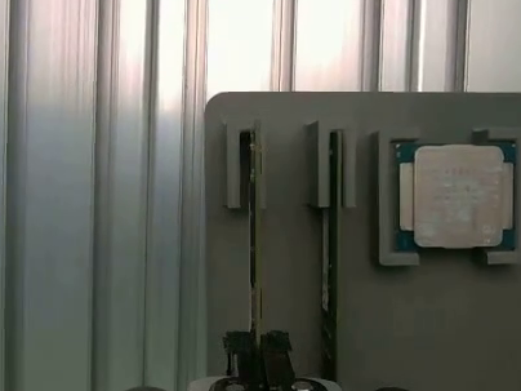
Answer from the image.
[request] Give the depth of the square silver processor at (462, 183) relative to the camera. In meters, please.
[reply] 0.21m.
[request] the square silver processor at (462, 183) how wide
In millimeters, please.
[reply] 43mm.
